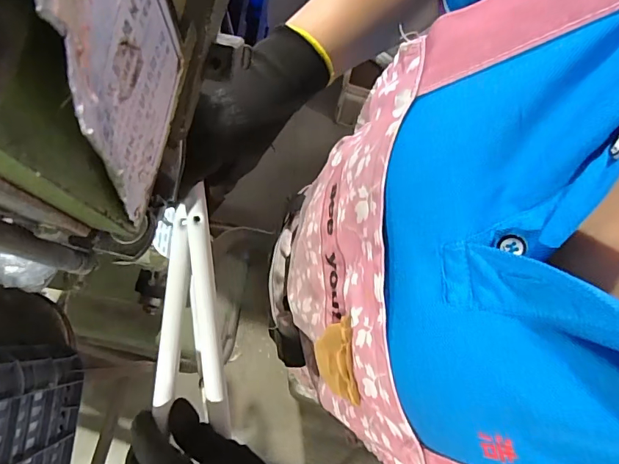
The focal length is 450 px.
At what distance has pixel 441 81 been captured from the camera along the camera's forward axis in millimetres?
212

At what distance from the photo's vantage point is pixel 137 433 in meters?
0.30

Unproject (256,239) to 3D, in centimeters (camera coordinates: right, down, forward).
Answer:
(-15.9, 2.4, 132.0)

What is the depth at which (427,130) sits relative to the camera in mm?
211

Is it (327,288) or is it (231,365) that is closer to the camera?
(327,288)

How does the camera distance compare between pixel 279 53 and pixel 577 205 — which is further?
pixel 279 53

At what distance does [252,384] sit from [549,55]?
1287mm

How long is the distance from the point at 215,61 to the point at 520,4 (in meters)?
0.14

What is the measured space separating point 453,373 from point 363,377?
0.06 meters

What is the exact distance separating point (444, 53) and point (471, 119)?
36 millimetres

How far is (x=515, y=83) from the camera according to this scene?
0.19 meters

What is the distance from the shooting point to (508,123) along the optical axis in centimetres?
19.4

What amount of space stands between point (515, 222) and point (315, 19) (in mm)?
217

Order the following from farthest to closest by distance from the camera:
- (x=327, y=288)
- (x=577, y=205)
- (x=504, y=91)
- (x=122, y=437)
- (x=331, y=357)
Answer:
1. (x=122, y=437)
2. (x=327, y=288)
3. (x=331, y=357)
4. (x=504, y=91)
5. (x=577, y=205)

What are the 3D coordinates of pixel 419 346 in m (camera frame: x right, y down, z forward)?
(0.049, 0.052, 0.205)

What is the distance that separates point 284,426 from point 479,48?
1.31 m

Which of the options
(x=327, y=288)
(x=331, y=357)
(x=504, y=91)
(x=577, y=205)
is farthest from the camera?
(x=327, y=288)

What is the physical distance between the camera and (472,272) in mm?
192

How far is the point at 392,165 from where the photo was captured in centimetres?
21.7

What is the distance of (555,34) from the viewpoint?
186 millimetres

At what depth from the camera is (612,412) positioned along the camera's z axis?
0.16 meters

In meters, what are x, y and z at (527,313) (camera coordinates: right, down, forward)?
(0.083, 0.032, 0.180)
